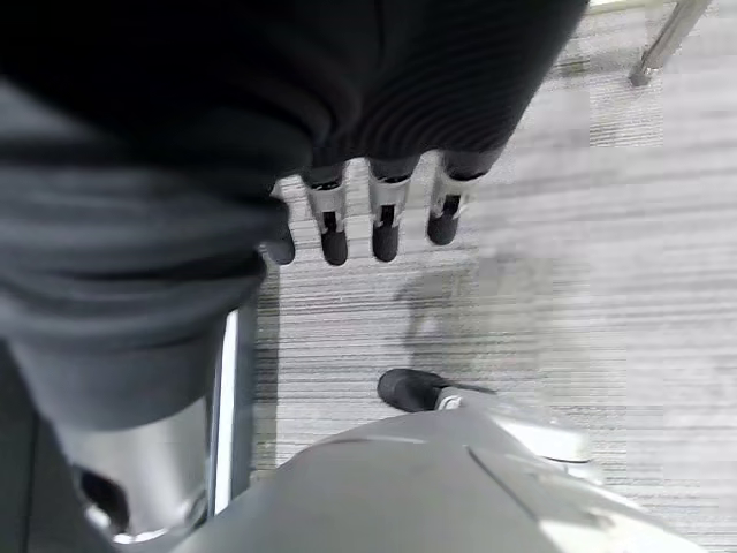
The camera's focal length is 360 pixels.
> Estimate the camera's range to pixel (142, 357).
About 2.4 inches.
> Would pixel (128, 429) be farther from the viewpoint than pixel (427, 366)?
No.
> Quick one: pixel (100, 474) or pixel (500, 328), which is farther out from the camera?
Pixel (500, 328).
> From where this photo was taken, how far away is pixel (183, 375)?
About 2.6 inches.
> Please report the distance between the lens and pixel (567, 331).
About 19.9 inches.
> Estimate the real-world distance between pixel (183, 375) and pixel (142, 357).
About 0.3 inches.
